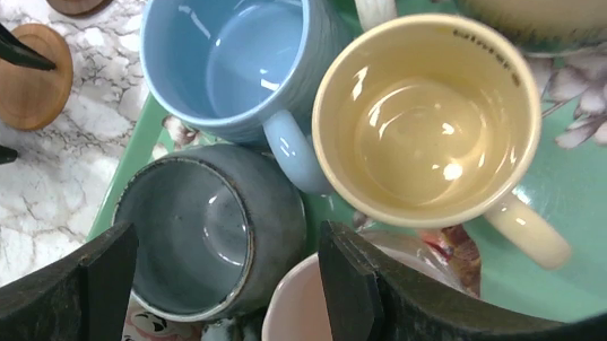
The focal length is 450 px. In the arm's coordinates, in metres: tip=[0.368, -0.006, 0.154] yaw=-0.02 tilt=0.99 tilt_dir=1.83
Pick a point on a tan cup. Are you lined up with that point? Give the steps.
Tan cup: pixel (427, 113)
Spot straight below the gripper: (291, 219)
Offset right in the image: about 0.065 m
Offset up in the image: about 0.057 m
Image right, in the arm's axes = (cos(yaw), sin(yaw)) = (cos(-0.02), sin(-0.02)) = (1.000, -0.020)
Image up, in the arm's axes = (-sin(yaw), cos(yaw)) = (0.020, 1.000)
Move = offset right * image right + offset up * image up = 0.065 * (1.000, -0.020) + 0.057 * (0.020, 1.000) = (0.066, 0.056) m
Target = tip + move = (0.368, -0.006) + (0.066, 0.056) = (0.434, 0.050) m
Length of the move = sqrt(0.066^2 + 0.056^2) = 0.087 m
Lined up (within 0.02 m)? 0.087 >= 0.02, so no
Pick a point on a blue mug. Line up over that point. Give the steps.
Blue mug: pixel (241, 36)
Spot straight below the gripper: (291, 219)
Offset right in the image: about -0.045 m
Offset up in the image: about 0.115 m
Image right, in the arm's axes = (cos(yaw), sin(yaw)) = (cos(-0.02), sin(-0.02)) = (1.000, -0.020)
Image up, in the arm's axes = (-sin(yaw), cos(yaw)) = (0.020, 1.000)
Move = offset right * image right + offset up * image up = -0.045 * (1.000, -0.020) + 0.115 * (0.020, 1.000) = (-0.043, 0.116) m
Target = tip + move = (0.368, -0.006) + (-0.043, 0.116) = (0.325, 0.110) m
Length of the move = sqrt((-0.043)^2 + 0.116^2) = 0.124 m
Lined up before moving (within 0.02 m)? 0.124 >= 0.02, so no
